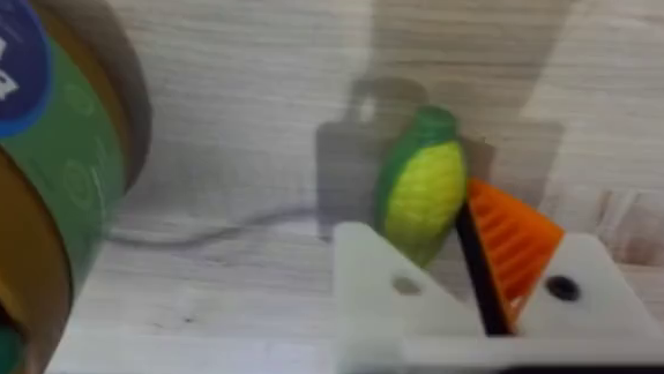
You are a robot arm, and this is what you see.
(1) For this image, determine the depth of the bucket at 37,201.
Solution: 0.107 m
(2) Are the camera and the vegetable at 424,195 separated by more than 0.24 m?
Solution: Nope
(3) Estimate the distance that separates the vegetable at 424,195 and the bucket at 37,201.
Solution: 0.134 m
(4) I'm trying to figure out how much farther back the spot at pixel 491,44 is than the spot at pixel 107,162. Any idea?
Solution: 0.023 m
(5) Estimate depth: the spot at pixel 284,202.
Solution: 0.203 m
